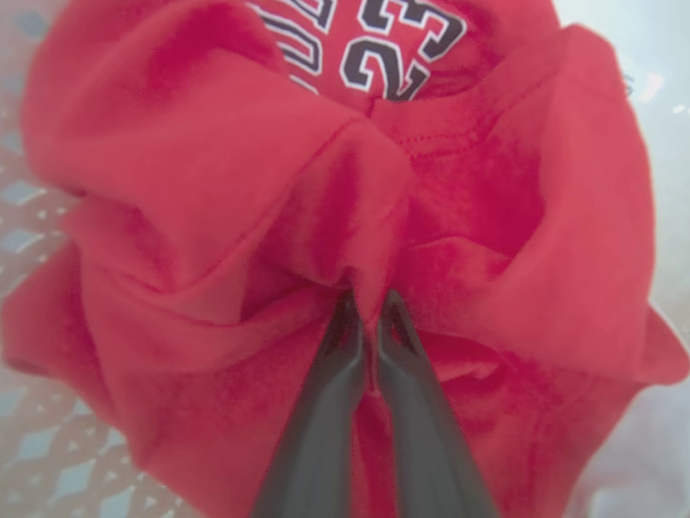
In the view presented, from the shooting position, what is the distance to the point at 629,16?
0.123 meters

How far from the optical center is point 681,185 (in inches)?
4.92

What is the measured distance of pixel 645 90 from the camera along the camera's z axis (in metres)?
0.128

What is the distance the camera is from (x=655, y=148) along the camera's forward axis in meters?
0.129

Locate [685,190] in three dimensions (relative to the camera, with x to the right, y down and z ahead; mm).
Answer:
(133, -27, 124)

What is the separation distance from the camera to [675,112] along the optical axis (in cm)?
12.6

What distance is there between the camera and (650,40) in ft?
0.406

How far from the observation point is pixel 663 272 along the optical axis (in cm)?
12.5

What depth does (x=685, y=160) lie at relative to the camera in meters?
0.124

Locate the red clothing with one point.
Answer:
(202,177)
